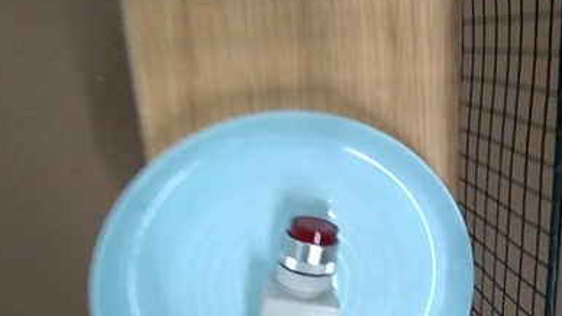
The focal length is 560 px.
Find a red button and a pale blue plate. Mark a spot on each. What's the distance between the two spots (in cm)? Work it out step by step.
Red button: pixel (310, 229), depth ≈ 25.8 cm
Pale blue plate: pixel (184, 255), depth ≈ 27.2 cm
Offset across the image ≈ 6.4 cm
Depth offset = 27.2 − 25.8 = 1.4 cm
Distance = √(offset across the image² + depth offset²) = √(6.4² + 1.4²) = 6.6 cm
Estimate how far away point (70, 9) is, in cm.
37.3
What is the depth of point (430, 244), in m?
0.291
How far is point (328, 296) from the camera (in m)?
0.266
